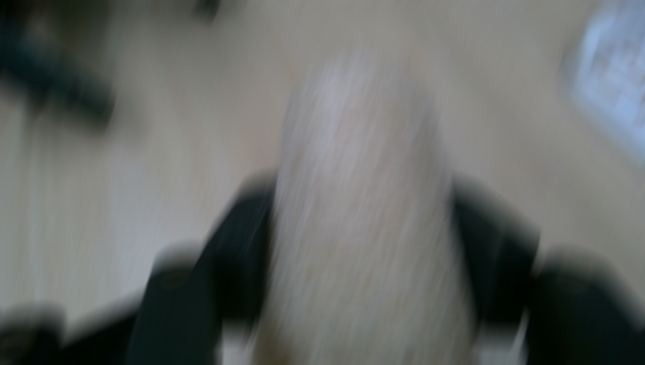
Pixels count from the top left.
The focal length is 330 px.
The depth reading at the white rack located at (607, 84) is 143 mm.
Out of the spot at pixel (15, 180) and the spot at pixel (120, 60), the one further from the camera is the spot at pixel (120, 60).
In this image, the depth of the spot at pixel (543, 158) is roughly 128 mm.
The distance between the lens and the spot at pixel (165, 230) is 119 mm.
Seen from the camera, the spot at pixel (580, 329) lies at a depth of 50 mm.
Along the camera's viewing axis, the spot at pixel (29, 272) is 113 mm out.
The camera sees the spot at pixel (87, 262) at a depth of 114 mm.
